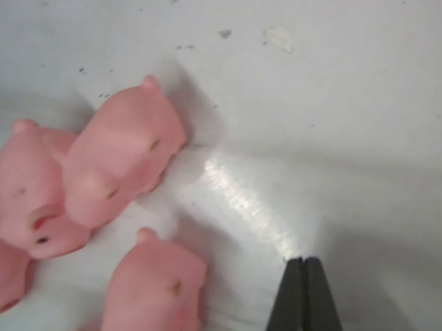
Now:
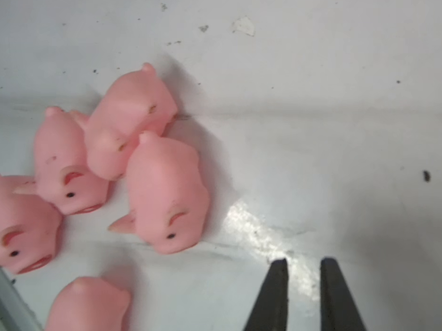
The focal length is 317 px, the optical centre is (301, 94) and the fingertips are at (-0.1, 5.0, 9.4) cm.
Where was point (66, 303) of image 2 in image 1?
out of view
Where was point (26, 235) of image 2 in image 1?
out of view
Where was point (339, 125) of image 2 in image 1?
[399, 189]
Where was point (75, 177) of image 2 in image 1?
[49, 220]
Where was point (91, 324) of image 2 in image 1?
out of view
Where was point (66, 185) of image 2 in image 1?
[36, 230]
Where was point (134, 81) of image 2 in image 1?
[132, 103]
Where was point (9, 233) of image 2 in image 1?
out of view
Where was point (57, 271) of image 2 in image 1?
[26, 317]
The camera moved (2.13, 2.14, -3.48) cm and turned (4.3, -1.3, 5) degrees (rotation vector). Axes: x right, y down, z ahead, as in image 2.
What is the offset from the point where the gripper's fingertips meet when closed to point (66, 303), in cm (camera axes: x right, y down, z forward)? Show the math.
In image 1: out of view, so can't triangulate
Depth ≈ 13.4 cm
Right of the camera ≈ -9.9 cm
Down from the camera ≈ 8.3 cm
Offset = (right, down, depth) - fingertips = (-9.9, 8.3, 13.4) - (-0.1, 5.0, 9.4) = (-9.8, 3.3, 4.0) cm
Between the fingers? no
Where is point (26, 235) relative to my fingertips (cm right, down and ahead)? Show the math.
In image 1: out of view, so can't triangulate
Depth ≈ 15.1 cm
Right of the camera ≈ -13.1 cm
Down from the camera ≈ 6.3 cm
Offset = (right, down, depth) - fingertips = (-13.1, 6.3, 15.1) - (-0.1, 5.0, 9.4) = (-13.0, 1.3, 5.7) cm
Between the fingers? no
